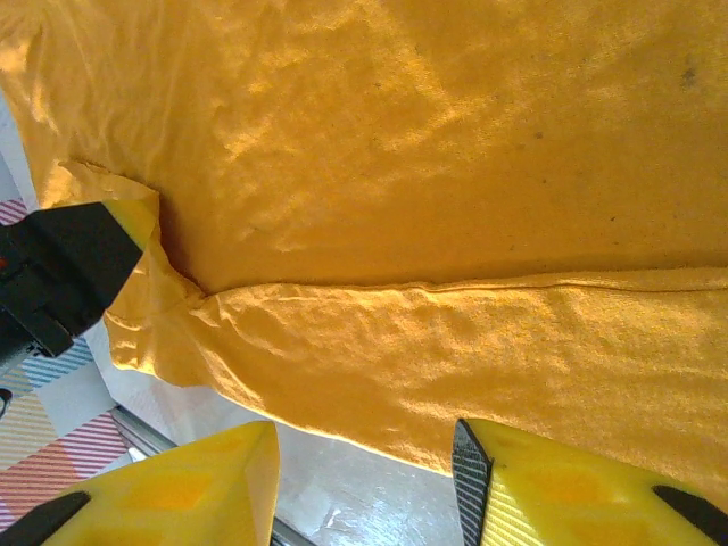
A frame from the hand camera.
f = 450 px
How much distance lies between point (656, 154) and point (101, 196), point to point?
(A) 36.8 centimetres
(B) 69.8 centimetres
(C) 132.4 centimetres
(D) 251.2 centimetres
A
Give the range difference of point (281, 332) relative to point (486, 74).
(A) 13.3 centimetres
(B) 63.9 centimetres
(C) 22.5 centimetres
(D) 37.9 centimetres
A
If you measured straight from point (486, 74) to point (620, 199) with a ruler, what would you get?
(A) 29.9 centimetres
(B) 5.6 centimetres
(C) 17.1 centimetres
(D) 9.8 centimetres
B
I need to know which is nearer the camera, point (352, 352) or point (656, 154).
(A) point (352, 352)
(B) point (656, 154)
B
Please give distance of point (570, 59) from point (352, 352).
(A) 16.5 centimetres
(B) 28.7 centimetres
A
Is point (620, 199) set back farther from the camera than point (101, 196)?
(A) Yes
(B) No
B
